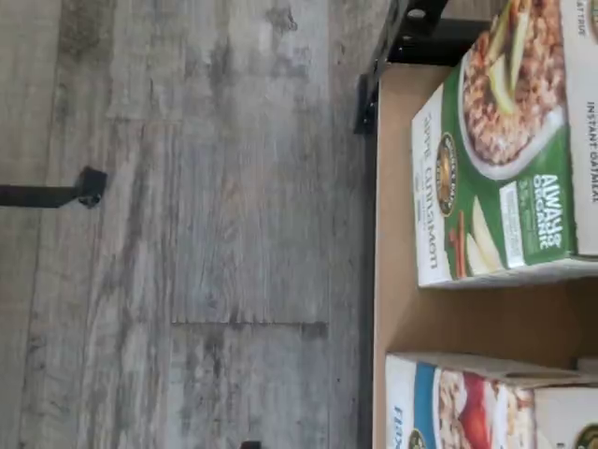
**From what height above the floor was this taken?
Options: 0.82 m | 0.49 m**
0.49 m

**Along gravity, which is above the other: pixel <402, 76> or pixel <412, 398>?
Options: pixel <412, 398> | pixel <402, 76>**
pixel <412, 398>

